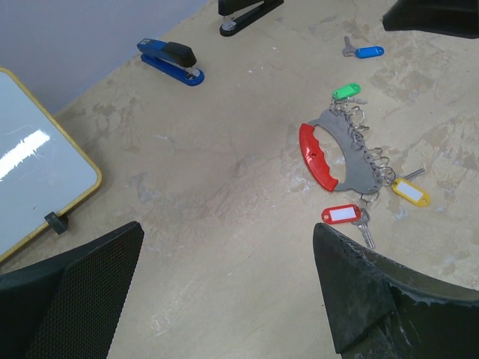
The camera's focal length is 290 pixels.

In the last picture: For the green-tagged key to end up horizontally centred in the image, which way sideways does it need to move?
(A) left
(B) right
A
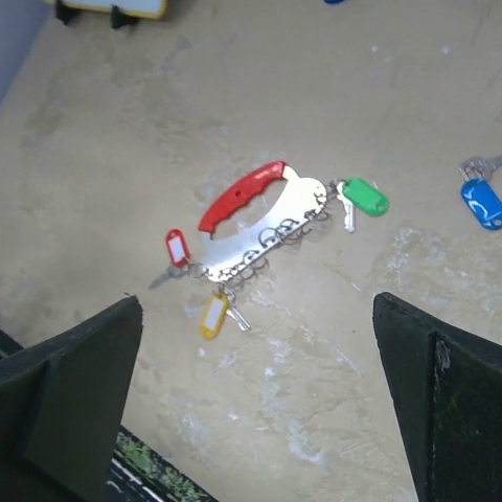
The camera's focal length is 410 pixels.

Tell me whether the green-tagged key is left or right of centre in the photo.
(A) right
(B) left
A
